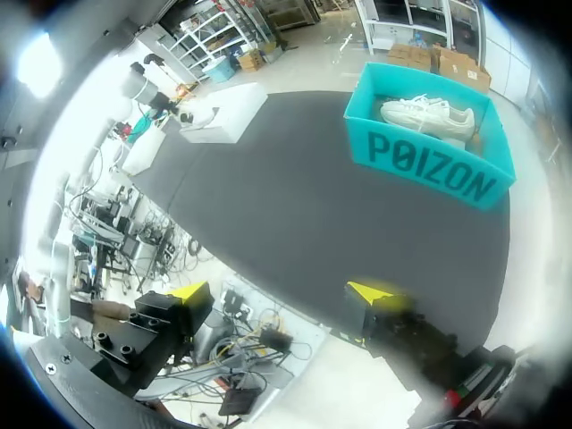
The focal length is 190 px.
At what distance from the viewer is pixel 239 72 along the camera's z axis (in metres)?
2.993

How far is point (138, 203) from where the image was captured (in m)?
2.648

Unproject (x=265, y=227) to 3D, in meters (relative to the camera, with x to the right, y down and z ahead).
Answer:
(-0.038, 0.028, 0.500)

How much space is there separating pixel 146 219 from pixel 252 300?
2.074 metres

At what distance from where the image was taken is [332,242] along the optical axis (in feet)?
1.355

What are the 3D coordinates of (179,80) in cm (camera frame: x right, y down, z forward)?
(-269.7, -363.5, 352.5)

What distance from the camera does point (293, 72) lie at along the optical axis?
215.6cm

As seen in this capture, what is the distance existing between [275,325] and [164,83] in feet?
17.843

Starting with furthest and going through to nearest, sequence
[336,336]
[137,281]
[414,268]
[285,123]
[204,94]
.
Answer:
[204,94], [137,281], [336,336], [285,123], [414,268]

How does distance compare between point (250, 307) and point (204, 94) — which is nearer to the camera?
point (250, 307)

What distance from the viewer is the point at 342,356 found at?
34.14 inches

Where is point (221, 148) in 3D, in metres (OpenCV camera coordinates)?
(-0.245, -0.282, 0.722)

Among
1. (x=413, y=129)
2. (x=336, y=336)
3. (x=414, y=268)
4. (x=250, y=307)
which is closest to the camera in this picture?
(x=414, y=268)

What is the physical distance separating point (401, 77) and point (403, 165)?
294mm

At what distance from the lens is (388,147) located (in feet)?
1.081

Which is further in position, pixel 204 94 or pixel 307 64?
pixel 204 94

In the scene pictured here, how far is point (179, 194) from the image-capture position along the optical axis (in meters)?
0.753

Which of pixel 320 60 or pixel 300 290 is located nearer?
pixel 300 290

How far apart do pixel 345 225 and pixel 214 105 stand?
74.3 centimetres

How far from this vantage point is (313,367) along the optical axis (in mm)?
902

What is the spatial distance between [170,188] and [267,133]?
552 millimetres

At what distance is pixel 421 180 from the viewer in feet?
1.138

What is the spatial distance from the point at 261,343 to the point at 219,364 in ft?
0.985
